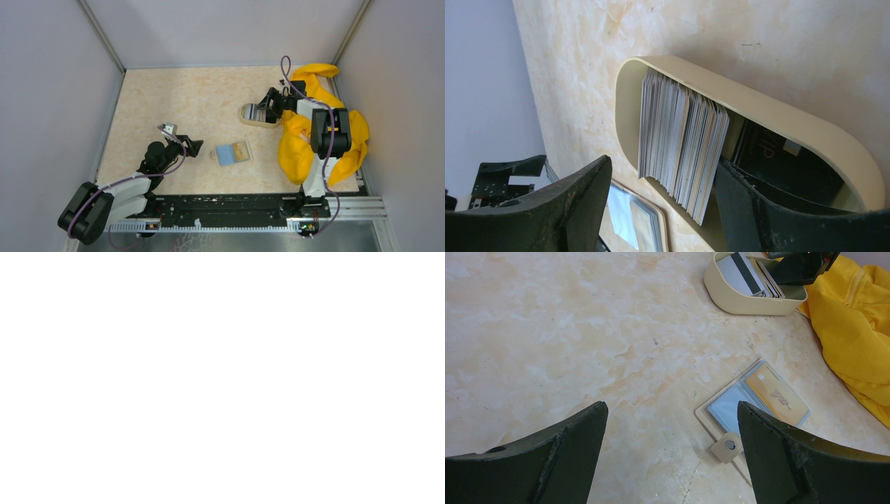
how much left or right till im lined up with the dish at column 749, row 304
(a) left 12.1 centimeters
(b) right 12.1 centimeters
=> b
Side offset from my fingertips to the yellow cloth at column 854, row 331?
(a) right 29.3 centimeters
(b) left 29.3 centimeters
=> a
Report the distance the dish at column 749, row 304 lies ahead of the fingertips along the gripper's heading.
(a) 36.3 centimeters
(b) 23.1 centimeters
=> b
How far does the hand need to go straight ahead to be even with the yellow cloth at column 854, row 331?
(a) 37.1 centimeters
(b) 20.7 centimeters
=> b
